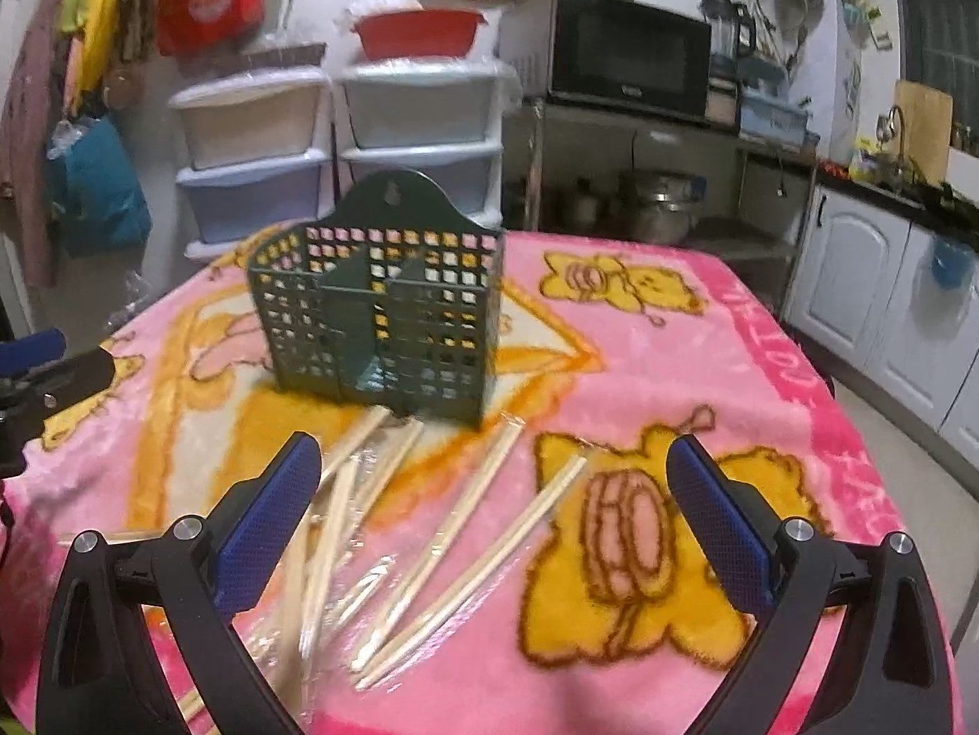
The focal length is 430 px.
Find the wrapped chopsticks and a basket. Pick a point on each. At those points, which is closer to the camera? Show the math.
Wrapped chopsticks: at (449, 530), depth ≈ 21.1 cm
Basket: at (378, 318), depth ≈ 27.0 cm
Depths: 21.1 < 27.0
Answer: wrapped chopsticks
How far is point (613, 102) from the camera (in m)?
0.811
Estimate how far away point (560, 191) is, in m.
1.192
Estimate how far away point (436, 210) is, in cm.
29.6
